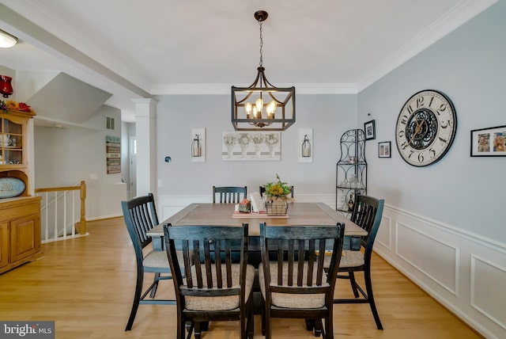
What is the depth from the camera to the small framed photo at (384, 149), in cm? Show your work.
Edge pixels: (384, 141), (384, 158)
True span parallel to the image plane ≈ 23.0 cm
Span in pixels = 158 − 141 = 17 px
Focal length ≈ 220 px
Distance from the camera = focal length × true span ÷ span in pixels = 220 × 23.0 ÷ 17 = 297.6 cm
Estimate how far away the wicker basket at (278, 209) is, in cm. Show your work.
Edge pixels: (265, 208), (287, 208)
True span parallel to the image plane ≈ 21.1 cm
Span in pixels = 287 − 265 = 22 px
Distance from the camera = focal length × true span ÷ span in pixels = 220 × 21.1 ÷ 22 = 211.0 cm
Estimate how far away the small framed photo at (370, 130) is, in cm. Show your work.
Edge pixels: (369, 120), (370, 140)
True span parallel to the image plane ≈ 30.8 cm
Span in pixels = √((370 − 369)² + (140 − 120)²) = 20 px
Distance from the camera = focal length × true span ÷ span in pixels = 220 × 30.8 ÷ 20 = 338.8 cm
